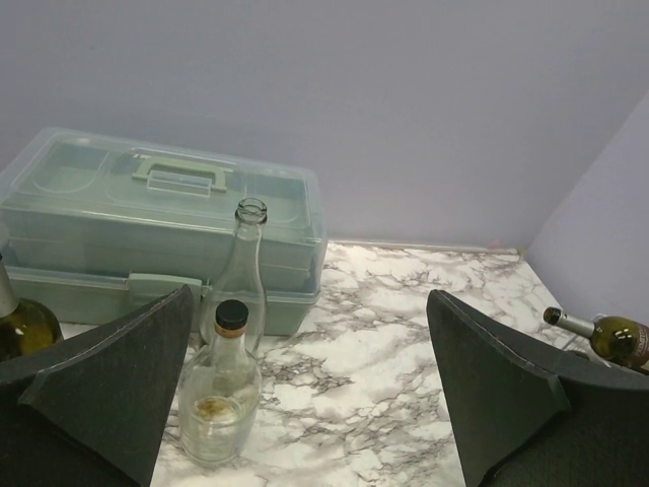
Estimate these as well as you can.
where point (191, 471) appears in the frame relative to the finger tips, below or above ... Below.
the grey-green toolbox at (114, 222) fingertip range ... 40.6 cm.
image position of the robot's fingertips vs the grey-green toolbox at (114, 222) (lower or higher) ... Lower.
